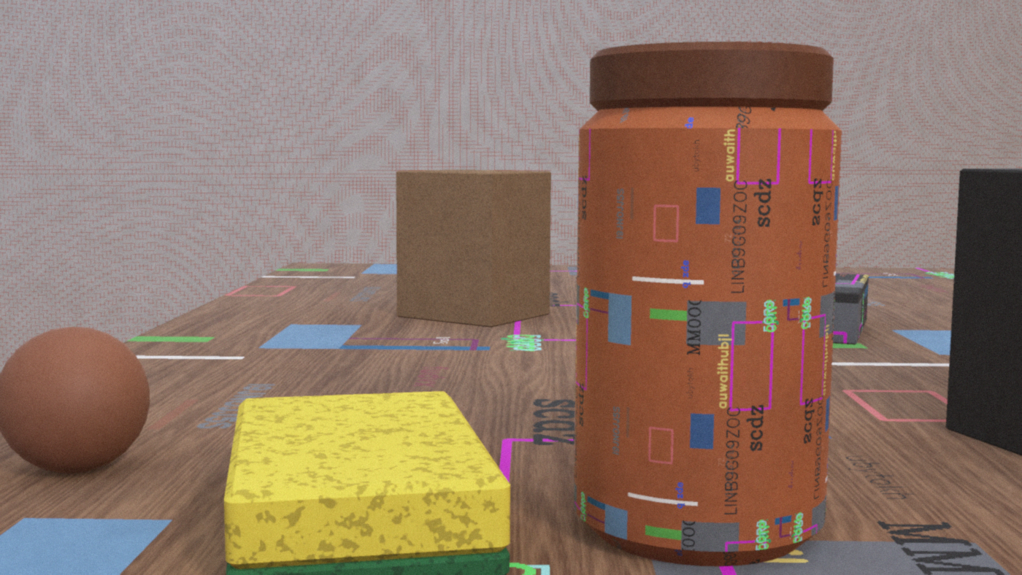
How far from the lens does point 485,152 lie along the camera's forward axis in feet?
12.199

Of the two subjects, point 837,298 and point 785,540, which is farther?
point 837,298

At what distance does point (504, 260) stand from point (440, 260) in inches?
1.52

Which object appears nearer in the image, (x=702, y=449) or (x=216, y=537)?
(x=702, y=449)

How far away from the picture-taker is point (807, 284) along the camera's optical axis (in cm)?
27.2

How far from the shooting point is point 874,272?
3.134 feet

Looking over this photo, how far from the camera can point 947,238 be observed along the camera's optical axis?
4.231m

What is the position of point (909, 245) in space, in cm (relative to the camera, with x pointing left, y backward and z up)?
(-147.8, -419.1, 15.6)

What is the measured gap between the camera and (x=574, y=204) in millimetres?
3822

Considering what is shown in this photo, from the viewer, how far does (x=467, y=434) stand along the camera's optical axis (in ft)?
1.018

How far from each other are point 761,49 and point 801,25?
3.924 meters

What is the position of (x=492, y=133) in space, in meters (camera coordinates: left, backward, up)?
(0.061, -3.717, 0.505)

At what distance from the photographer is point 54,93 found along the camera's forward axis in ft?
10.983

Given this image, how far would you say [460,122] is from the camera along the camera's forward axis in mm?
3684

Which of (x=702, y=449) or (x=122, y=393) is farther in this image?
(x=122, y=393)

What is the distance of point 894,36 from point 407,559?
164.10 inches

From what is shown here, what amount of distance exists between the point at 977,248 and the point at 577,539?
0.642 feet
